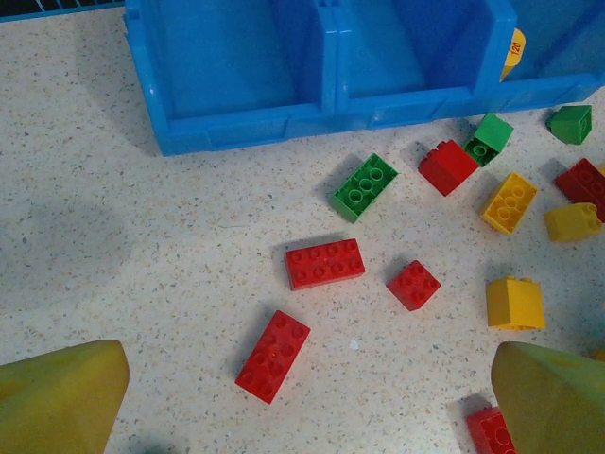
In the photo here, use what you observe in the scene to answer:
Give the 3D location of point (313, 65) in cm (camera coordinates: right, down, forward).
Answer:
(0.9, -13.8, 31.6)

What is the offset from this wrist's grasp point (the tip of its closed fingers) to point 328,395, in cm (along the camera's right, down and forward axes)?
(2.0, 10.2, 20.2)

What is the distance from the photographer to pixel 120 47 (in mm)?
385

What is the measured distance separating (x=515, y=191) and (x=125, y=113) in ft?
1.299

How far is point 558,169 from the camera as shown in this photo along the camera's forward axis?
1.326ft

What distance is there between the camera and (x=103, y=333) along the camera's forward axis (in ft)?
0.952

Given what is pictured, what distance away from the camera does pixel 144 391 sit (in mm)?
280

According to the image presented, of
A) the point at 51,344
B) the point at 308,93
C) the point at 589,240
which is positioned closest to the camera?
the point at 51,344

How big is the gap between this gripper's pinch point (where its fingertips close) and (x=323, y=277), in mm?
218

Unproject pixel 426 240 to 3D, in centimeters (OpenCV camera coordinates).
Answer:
(12.0, 1.4, 35.4)

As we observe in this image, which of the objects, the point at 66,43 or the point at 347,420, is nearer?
the point at 347,420

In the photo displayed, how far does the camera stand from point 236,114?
12.17 inches

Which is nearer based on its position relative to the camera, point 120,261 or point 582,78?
point 120,261

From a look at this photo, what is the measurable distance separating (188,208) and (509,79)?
0.400 m

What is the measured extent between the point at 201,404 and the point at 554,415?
0.266 meters

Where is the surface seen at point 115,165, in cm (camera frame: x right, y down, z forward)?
(-17.3, -5.7, 33.9)

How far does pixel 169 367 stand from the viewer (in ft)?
0.944

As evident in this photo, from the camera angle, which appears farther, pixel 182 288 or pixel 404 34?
pixel 404 34

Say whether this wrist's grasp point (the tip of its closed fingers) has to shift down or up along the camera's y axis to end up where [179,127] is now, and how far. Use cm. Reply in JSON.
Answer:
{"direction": "up", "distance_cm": 11.4}

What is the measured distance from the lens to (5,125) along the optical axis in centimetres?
33.9

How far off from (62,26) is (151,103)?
0.699 feet

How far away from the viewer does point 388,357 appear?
1.023 ft

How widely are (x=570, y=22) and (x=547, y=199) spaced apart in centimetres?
19.7

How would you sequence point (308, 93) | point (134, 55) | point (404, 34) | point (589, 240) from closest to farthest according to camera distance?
point (134, 55), point (308, 93), point (589, 240), point (404, 34)

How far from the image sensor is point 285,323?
0.292m

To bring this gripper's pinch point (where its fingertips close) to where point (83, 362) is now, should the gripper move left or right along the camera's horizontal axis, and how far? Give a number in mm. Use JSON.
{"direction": "left", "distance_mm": 48}

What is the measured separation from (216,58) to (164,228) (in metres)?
0.197
